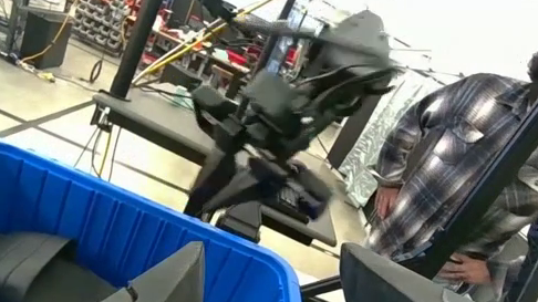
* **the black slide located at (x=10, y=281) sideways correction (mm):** 257 left
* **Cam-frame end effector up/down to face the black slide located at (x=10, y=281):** down
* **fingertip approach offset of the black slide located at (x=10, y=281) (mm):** 227
